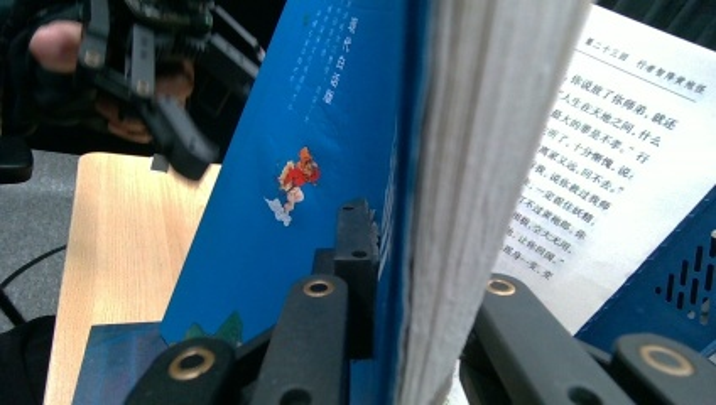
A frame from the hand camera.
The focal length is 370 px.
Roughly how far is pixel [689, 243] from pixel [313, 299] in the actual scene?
roughly 452 mm

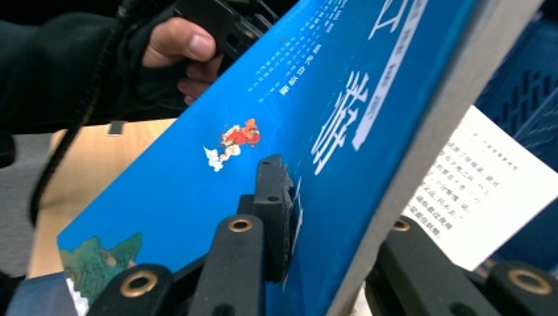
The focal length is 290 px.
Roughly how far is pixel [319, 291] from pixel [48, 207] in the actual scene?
roughly 395 mm

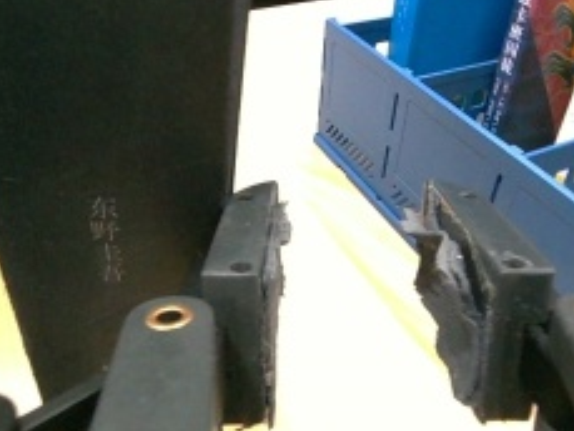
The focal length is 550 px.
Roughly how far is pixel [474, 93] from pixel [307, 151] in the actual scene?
roughly 122 mm

